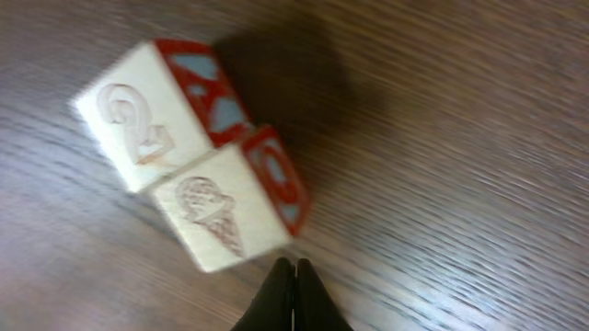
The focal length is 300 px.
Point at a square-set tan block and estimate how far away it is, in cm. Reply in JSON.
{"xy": [234, 202], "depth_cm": 7.4}
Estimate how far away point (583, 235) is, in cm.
9.0
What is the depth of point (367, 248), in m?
0.11
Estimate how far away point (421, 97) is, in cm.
8.8
